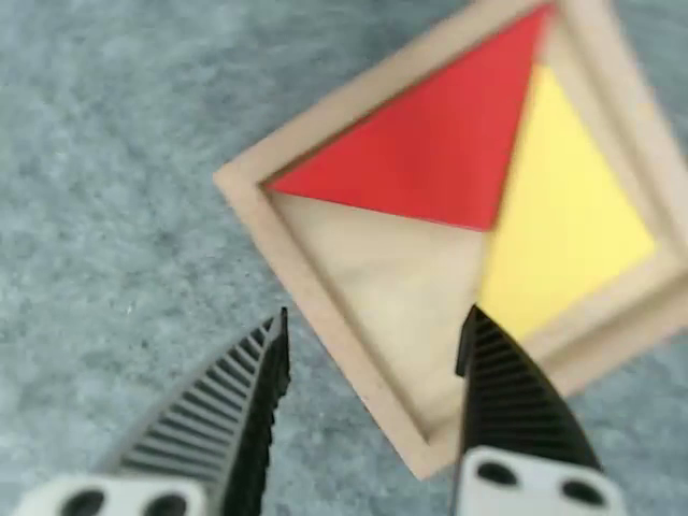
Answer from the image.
Is the point at <511, 434> farther from the camera than the point at <481, 132>? Reply YES or NO.
=> NO
How far does the point at <6, 161> lie from the point of view of this shot (centimetres)?
=> 15.6
what's the real distance the point at <511, 434> to the point at <190, 380>
Answer in centimetres.
=> 6.2
